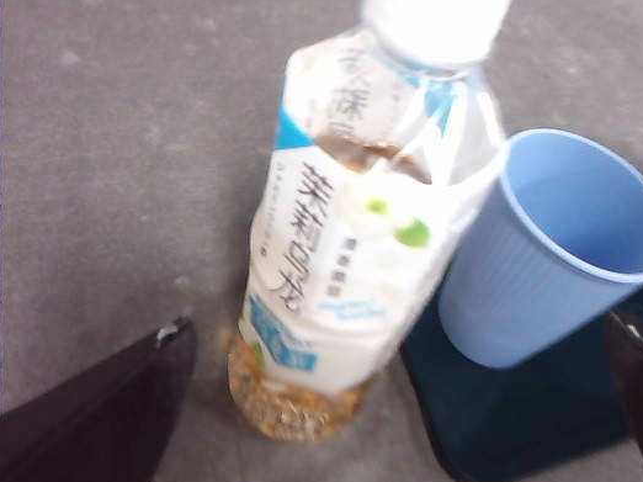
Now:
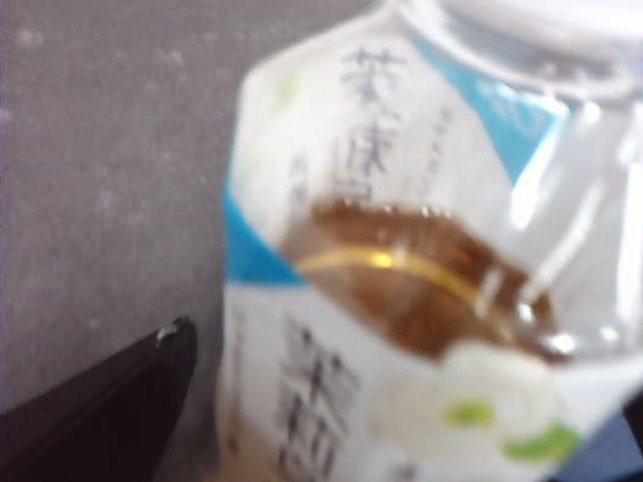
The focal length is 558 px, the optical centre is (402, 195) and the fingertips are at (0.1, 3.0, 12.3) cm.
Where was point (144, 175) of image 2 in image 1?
[183, 116]
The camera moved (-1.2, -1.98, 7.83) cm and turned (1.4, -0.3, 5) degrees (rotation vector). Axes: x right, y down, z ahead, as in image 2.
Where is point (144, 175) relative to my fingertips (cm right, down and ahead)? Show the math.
Same point in image 1: (183, 116)
Lens distortion: small
Without the rotation = (183, 116) rotated by (-1.4, 0.3, -5) degrees = (182, 149)
Disparity in x = 182 - 144 = 38 px
Pixels from centre = 182 - 402 = -220 px
Depth = (focal length × move right - pixels from centre × move ahead) / disparity = (558 × (-1.2) - (-220) × 7.83) / 38 = (-669.6 - (-1722.6)) / 38 = 1053 / 38 = 27.7 cm
Right of the camera = (x - centre x) × depth / focal length = (144 - 402) × 27.7 / 558 = -12.8 cm
Down from the camera = (y - centre y) × depth / focal length = (175 - 195) × 27.7 / 558 = -1.0 cm
From the fingertips = (right, down, depth) - fingertips = (-12.8, -1.0, 27.7) - (0.1, 3.0, 12.3) = (-12.9, -4.0, 15.4) cm
Would closing now pinch that exact spot? no
